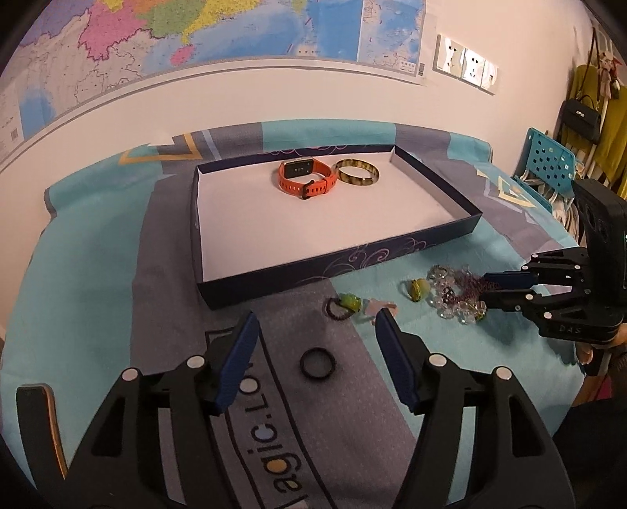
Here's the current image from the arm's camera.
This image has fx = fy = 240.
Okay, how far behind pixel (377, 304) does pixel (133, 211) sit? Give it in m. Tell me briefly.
It's 0.065 meters deeper.
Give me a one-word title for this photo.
Accessories
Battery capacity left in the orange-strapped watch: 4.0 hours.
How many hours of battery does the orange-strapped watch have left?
The orange-strapped watch has 4.0 hours of battery left.
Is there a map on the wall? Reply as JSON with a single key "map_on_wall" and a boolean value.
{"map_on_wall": true}
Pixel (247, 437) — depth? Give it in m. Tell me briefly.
It's 0.103 meters away.
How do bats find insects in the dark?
Most insect-eating bats use echolocation, making high-pitched calls and listening for the echoes.
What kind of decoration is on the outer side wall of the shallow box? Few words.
Swirly, curling line pattern
